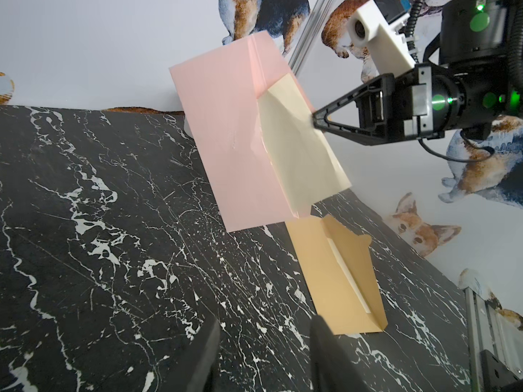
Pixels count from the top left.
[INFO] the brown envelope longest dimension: 20.6 centimetres.
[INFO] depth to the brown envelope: 39.7 centimetres.
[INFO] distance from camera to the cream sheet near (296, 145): 25.8 centimetres.
